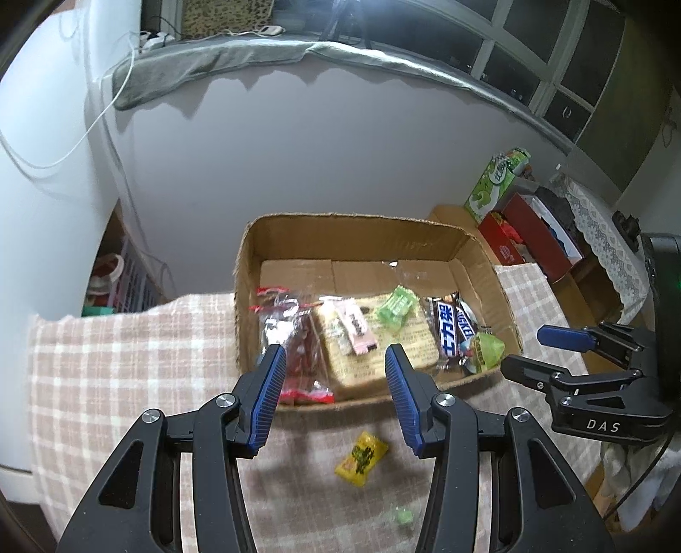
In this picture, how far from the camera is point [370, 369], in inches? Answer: roughly 7.9 in
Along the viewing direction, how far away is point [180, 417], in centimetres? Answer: roughly 6.9 cm
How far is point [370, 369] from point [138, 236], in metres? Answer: roughly 0.741 m
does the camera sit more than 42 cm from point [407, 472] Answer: nope
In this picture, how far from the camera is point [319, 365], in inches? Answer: roughly 7.3 in
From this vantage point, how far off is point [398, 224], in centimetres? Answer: roughly 27.1 cm
